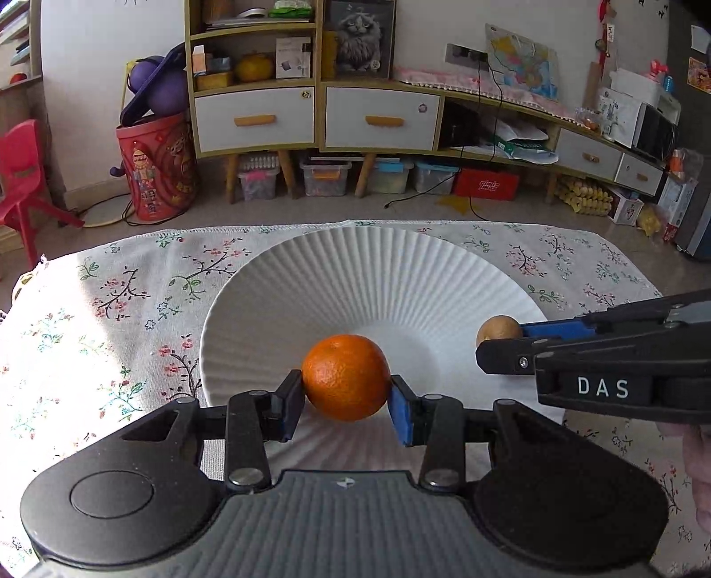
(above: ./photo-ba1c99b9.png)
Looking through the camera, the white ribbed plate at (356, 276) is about 24.0 cm away.
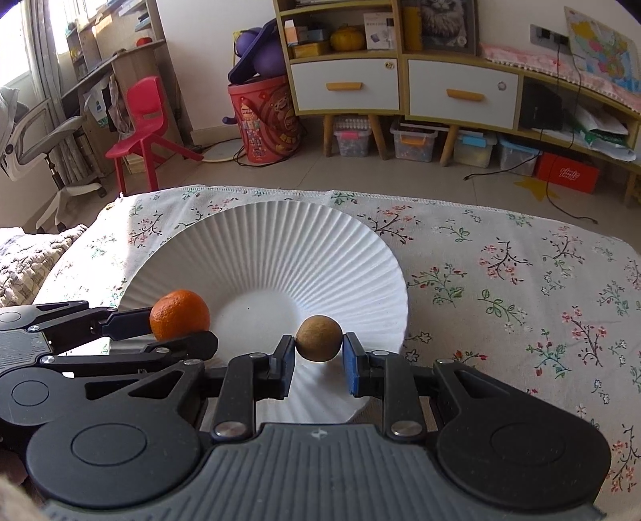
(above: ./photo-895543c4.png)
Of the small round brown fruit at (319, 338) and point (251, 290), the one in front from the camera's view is the small round brown fruit at (319, 338).
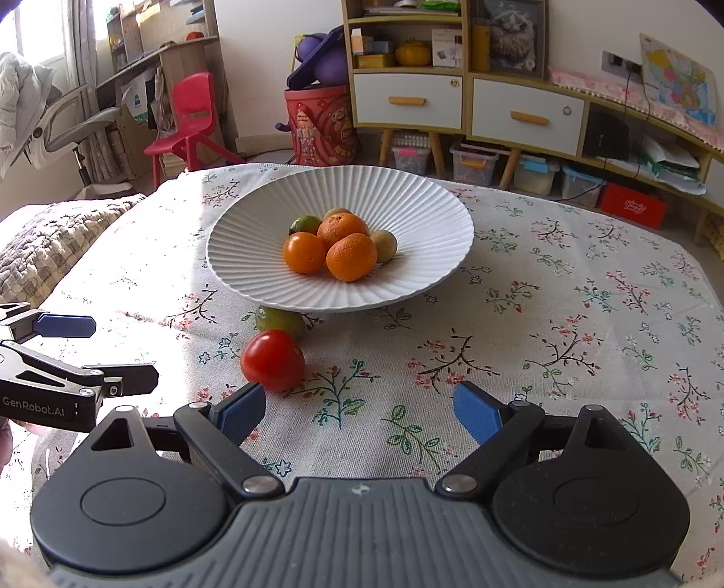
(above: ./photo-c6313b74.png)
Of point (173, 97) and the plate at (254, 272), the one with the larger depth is point (173, 97).
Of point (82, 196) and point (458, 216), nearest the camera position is point (458, 216).
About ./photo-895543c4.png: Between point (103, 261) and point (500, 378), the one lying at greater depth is point (103, 261).
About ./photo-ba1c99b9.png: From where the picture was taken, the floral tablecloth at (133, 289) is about 24.1 cm away.
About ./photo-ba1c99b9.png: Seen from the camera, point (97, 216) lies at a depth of 100.2 cm.
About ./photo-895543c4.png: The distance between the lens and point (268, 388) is 9.2 cm.
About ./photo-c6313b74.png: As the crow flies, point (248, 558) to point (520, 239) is 33.4 cm.
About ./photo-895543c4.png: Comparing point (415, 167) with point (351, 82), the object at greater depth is point (415, 167).
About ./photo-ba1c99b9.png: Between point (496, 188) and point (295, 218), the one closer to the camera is point (295, 218).
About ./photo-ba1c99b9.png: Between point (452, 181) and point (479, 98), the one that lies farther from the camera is point (452, 181).
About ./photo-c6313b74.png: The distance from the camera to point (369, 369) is 20.2 cm.
